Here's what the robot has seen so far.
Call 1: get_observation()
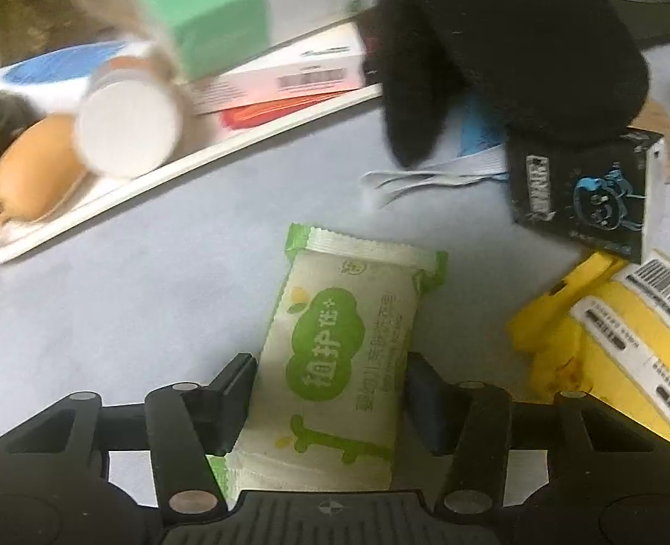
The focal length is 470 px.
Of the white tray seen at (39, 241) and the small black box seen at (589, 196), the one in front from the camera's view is the small black box.
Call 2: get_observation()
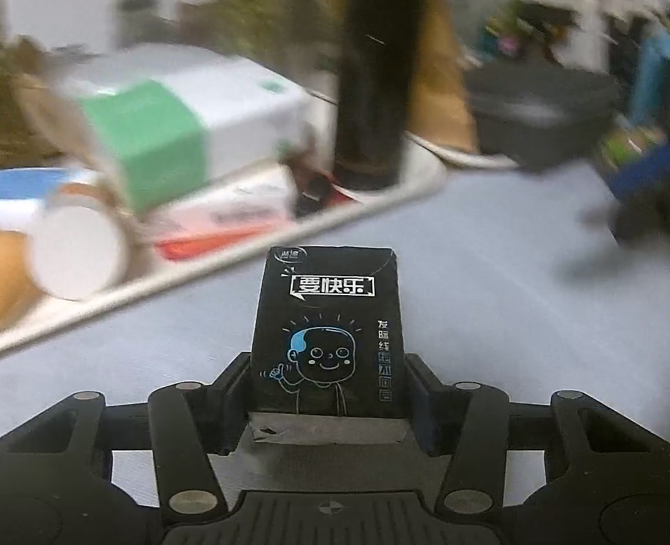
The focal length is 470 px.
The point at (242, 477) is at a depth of 17 centimeters.
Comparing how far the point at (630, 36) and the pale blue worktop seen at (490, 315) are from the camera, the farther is the point at (630, 36).
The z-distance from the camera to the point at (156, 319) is 24 centimeters.
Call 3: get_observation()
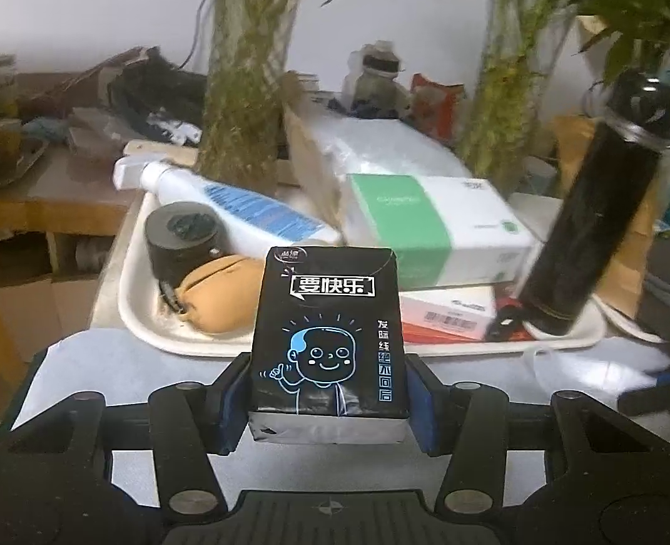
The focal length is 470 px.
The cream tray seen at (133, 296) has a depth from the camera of 30 centimeters.
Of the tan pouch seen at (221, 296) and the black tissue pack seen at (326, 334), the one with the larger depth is the tan pouch.
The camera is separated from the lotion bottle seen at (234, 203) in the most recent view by 37 centimeters.
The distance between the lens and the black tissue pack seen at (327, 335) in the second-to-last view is 14 centimeters.
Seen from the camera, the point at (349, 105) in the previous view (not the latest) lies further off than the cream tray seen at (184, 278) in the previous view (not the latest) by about 6 centimeters.
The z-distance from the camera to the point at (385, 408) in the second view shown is 13 centimeters.
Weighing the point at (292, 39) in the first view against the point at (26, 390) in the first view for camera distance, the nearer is the point at (26, 390) in the first view.
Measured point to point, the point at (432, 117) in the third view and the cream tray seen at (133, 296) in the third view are 59 centimeters apart.
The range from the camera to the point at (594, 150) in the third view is 32 centimeters.
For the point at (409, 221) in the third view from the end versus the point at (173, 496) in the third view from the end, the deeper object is the point at (409, 221) in the third view from the end.
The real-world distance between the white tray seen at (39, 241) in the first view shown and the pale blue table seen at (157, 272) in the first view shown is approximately 7 centimeters.
